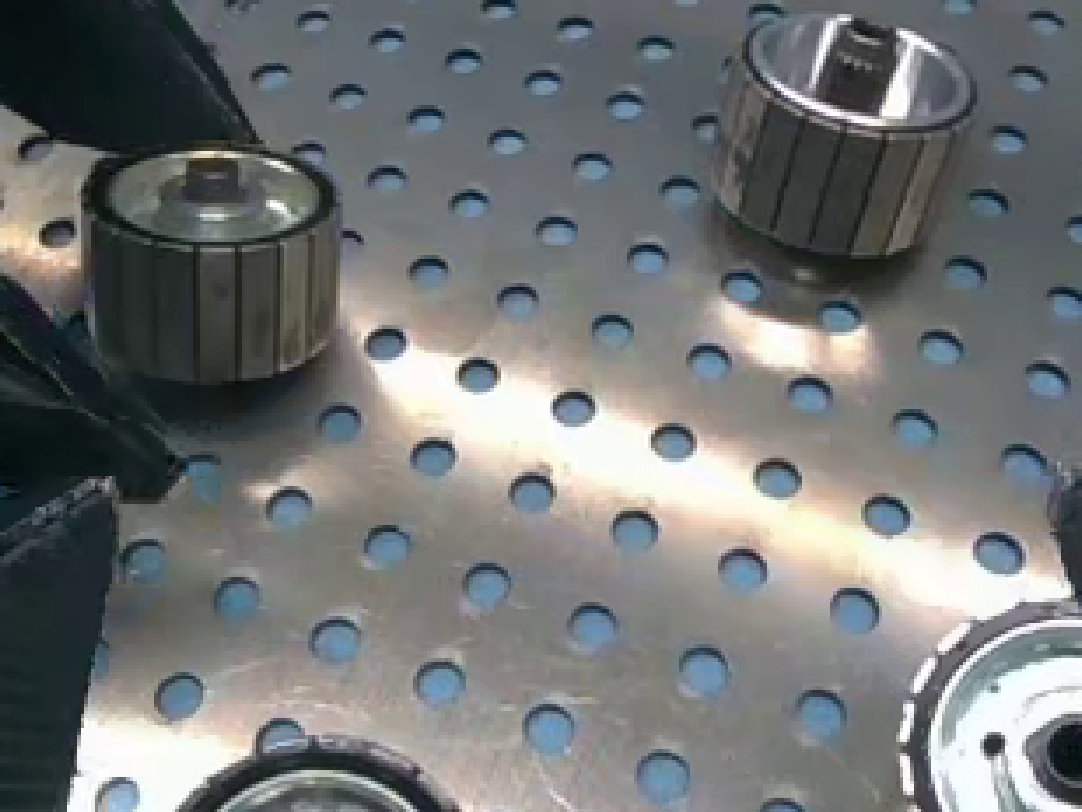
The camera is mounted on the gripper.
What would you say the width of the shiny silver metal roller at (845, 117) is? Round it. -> 3 cm
